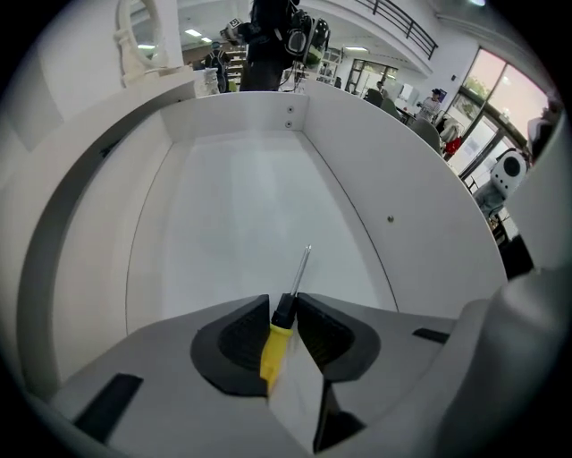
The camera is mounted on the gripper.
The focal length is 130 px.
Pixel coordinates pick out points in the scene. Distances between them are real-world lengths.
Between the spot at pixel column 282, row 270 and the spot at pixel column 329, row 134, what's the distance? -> The segment joining the spot at pixel column 282, row 270 and the spot at pixel column 329, row 134 has a length of 0.203 metres.
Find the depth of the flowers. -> I don't see the flowers anywhere in the frame.
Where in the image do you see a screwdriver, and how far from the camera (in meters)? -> column 274, row 348, 0.095 metres
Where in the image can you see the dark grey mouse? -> I don't see the dark grey mouse anywhere in the frame.
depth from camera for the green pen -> I don't see the green pen anywhere in the frame.
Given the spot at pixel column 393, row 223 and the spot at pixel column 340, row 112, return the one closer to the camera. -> For the spot at pixel column 393, row 223 versus the spot at pixel column 340, row 112, closer to the camera is the spot at pixel column 393, row 223.
